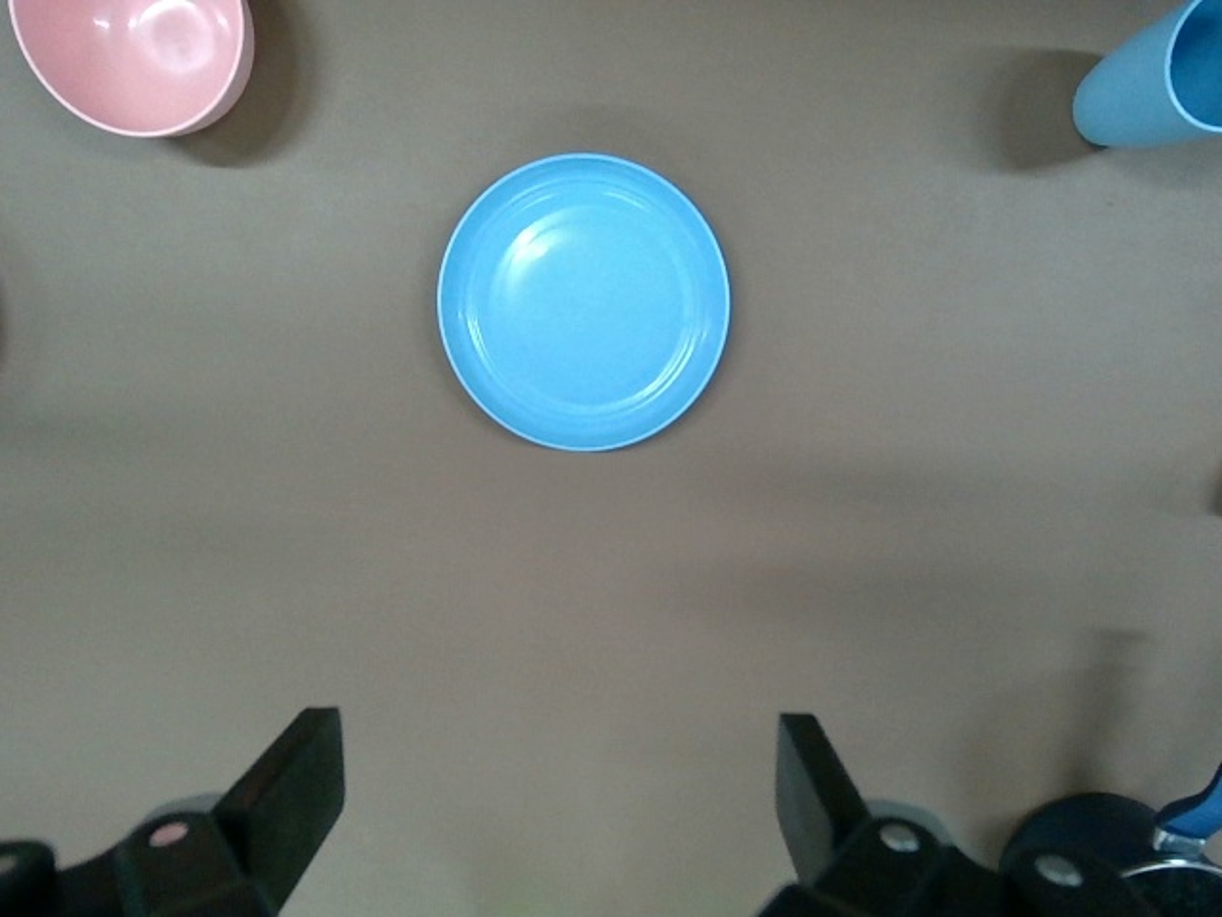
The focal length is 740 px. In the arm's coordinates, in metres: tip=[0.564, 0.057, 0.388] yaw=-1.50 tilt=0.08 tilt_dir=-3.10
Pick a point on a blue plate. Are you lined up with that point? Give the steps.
Blue plate: at (583, 300)
Where the gripper would land: (596, 445)
Offset right in the image ≈ -0.008 m
Offset up in the image ≈ 0.101 m
Image right, in the arm's axes = (cos(yaw), sin(yaw)) = (cos(-1.50), sin(-1.50)) = (0.071, -0.997)
Image up, in the arm's axes = (-sin(yaw), cos(yaw)) = (0.997, 0.071)
Move = offset right * image right + offset up * image up = -0.008 * (0.071, -0.997) + 0.101 * (0.997, 0.071) = (0.100, 0.015) m
Target = tip + move = (0.564, 0.057) + (0.100, 0.015) = (0.664, 0.072) m
Length of the move = sqrt(0.100^2 + 0.015^2) = 0.101 m
Lined up (within 0.02 m)? 0.101 >= 0.02, so no
